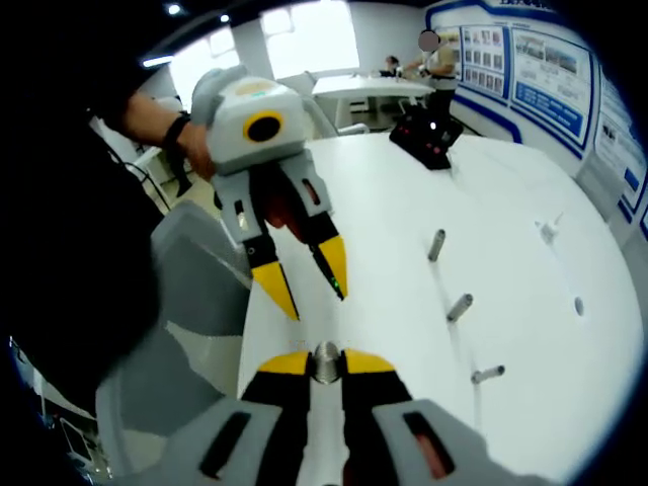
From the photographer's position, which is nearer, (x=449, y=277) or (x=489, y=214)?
(x=449, y=277)

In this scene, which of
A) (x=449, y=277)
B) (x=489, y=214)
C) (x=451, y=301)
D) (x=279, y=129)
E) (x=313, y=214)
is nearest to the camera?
(x=279, y=129)

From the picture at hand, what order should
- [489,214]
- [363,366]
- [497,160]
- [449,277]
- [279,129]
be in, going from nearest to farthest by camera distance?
[363,366] < [279,129] < [449,277] < [489,214] < [497,160]

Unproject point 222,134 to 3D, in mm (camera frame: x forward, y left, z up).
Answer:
(108, 67, 74)

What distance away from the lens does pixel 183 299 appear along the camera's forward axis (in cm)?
24.8

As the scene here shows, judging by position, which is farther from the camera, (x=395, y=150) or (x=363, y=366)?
(x=395, y=150)

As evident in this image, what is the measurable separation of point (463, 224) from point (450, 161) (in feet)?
0.836

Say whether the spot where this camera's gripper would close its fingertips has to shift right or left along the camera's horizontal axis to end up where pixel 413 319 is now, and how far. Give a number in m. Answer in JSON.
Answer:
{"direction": "right", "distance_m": 0.106}

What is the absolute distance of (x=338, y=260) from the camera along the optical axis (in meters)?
0.159

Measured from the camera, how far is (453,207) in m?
0.360

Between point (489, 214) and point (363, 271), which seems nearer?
point (363, 271)

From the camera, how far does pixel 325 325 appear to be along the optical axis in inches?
10.27

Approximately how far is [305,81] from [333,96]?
2.494 m

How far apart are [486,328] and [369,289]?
17.9cm

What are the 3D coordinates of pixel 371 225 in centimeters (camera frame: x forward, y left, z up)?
(35.9, -7.5, 4.4)

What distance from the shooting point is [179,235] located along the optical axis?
0.250 meters

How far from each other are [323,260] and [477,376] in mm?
224

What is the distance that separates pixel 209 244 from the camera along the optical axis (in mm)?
294

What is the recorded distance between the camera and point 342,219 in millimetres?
380

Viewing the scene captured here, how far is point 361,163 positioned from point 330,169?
0.082 m

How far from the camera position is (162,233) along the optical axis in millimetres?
224

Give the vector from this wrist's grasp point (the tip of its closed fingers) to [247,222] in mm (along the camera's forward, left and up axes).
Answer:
(22, 62, 83)

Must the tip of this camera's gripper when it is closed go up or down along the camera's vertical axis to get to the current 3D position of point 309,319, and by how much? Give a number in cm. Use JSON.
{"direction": "down", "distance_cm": 2.8}

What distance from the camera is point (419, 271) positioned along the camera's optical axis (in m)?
0.287

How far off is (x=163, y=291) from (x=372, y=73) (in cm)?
347.2

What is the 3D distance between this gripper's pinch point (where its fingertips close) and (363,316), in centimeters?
14.3

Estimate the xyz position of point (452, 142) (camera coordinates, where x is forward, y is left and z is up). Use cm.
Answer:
(38.9, -29.3, 25.5)
